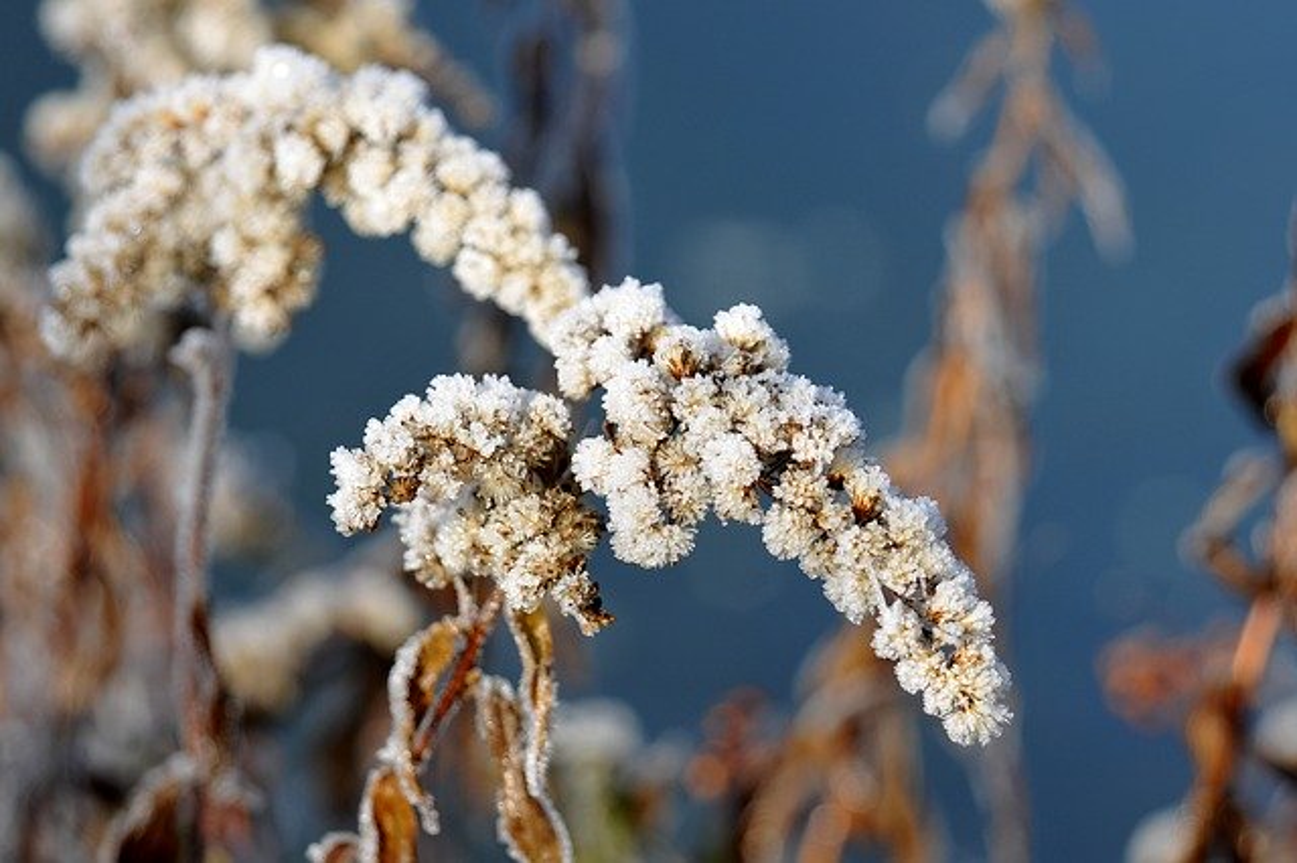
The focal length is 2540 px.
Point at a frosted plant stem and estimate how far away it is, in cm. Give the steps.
Location: (195, 539)
Opposite edges: (195, 758), (203, 333)
Span in pixels = √((203 - 195)² + (758 - 333)²) = 425 px
True span ≈ 5.8 cm
Depth = focal length × true span / span in pixels = 2540 × 5.8 / 425 = 34.7 cm
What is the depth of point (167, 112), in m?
0.352
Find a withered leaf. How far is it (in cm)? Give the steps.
Location: (416, 705)
Opposite edges: (424, 829), (428, 626)
Span in pixels = √((428 - 424)² + (829 - 626)²) = 203 px
True span ≈ 2.4 cm
Depth = focal length × true span / span in pixels = 2540 × 2.4 / 203 = 30.0 cm
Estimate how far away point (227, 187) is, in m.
0.342
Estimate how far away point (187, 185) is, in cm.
34.9
